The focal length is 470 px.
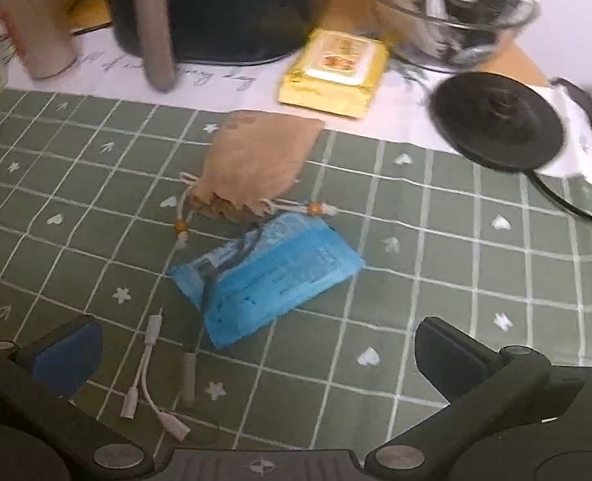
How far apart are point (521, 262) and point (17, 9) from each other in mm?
567

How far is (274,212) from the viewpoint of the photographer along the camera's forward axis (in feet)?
1.272

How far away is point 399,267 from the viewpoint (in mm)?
372

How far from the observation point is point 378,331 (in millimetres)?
341

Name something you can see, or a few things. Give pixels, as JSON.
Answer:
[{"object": "glass bowl", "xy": [460, 16]}]

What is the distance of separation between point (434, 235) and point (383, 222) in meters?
0.044

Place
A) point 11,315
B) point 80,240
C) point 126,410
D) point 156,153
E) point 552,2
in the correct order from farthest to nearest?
point 552,2
point 156,153
point 80,240
point 11,315
point 126,410

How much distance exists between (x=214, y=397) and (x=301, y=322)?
0.082 metres

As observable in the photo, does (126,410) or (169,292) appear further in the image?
(169,292)

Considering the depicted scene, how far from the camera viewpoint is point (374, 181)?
1.391ft

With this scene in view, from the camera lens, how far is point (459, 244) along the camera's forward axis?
384 mm

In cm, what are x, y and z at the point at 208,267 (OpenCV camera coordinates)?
(-6.6, 2.1, 35.8)

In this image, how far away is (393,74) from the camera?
51.4cm

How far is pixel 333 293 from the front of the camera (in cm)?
35.8

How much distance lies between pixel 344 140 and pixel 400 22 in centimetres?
14.8

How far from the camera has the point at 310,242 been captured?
0.367 metres

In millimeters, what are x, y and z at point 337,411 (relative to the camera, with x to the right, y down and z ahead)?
(29, 115, 308)

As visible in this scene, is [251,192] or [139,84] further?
[139,84]
